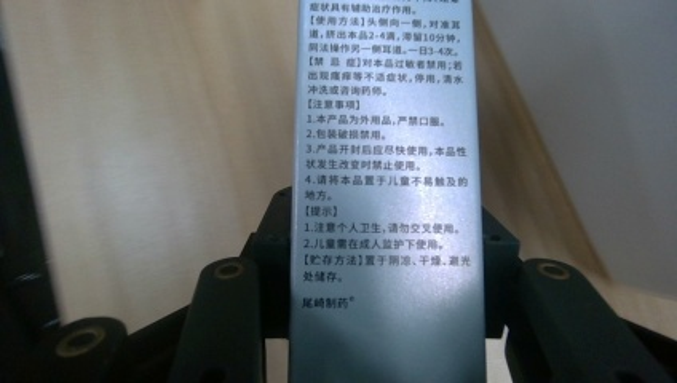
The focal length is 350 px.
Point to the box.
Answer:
(387, 200)

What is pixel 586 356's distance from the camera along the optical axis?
0.168ft

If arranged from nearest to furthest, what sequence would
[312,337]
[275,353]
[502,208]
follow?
1. [312,337]
2. [275,353]
3. [502,208]

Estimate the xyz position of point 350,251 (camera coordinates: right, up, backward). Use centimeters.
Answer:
(0.3, -1.2, -7.0)

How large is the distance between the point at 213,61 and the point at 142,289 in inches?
4.56

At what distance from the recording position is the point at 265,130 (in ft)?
0.56

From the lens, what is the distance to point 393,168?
0.07 metres

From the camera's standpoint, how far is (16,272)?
0.665 ft

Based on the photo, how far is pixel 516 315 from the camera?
0.07 m

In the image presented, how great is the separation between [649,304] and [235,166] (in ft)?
0.67

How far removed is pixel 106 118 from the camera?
0.563ft

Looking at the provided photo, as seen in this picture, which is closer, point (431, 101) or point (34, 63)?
point (431, 101)

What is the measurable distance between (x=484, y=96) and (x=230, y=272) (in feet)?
0.50

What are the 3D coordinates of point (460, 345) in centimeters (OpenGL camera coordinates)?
(2.4, -3.0, -6.8)

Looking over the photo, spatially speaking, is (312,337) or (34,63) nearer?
(312,337)

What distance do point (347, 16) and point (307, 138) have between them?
0.03 metres

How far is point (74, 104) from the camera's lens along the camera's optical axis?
0.567ft

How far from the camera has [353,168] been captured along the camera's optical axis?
7.2 cm
